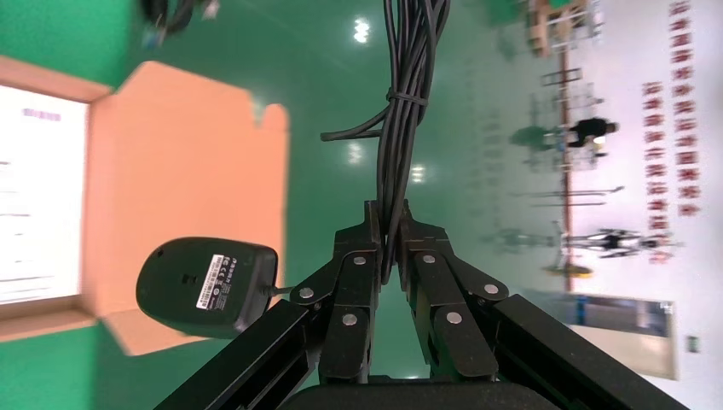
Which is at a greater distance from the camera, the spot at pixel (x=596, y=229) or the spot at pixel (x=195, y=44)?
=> The farther one is the spot at pixel (x=596, y=229).
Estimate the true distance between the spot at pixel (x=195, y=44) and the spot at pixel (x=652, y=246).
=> About 4.53 m.
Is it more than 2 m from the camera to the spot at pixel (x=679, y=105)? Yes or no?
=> yes
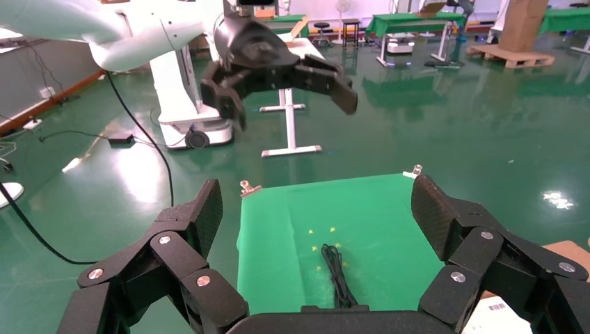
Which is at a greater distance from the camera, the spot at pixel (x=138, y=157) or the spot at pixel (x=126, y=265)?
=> The farther one is the spot at pixel (x=138, y=157).
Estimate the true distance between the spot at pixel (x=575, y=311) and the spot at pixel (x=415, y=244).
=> About 0.48 m.
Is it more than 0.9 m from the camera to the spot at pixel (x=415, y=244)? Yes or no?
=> no
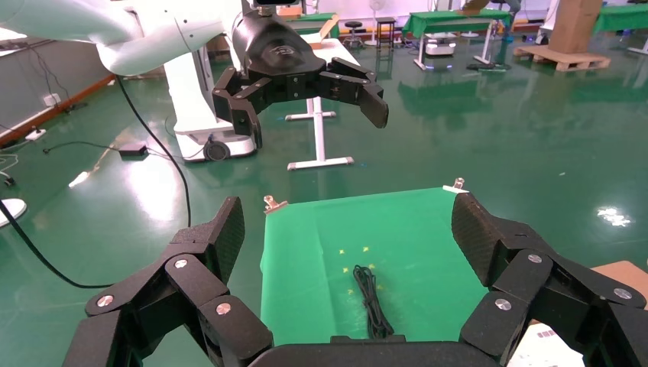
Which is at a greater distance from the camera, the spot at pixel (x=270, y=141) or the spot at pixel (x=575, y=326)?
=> The farther one is the spot at pixel (x=270, y=141).
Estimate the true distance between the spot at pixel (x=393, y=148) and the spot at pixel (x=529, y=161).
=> About 0.50 m.
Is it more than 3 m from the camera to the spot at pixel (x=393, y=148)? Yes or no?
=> no
